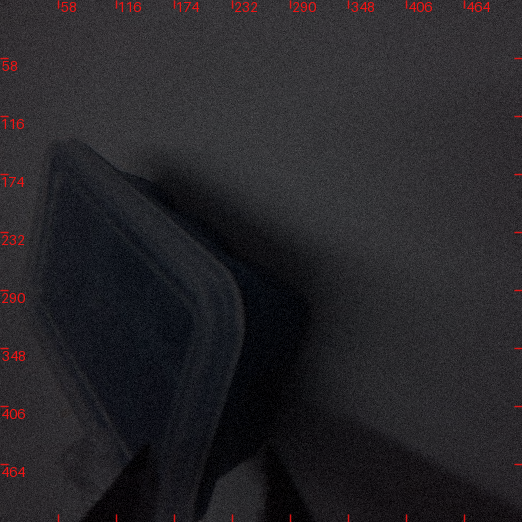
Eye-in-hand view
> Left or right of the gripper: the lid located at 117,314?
Left
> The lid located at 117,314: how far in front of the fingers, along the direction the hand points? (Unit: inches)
1.9 inches
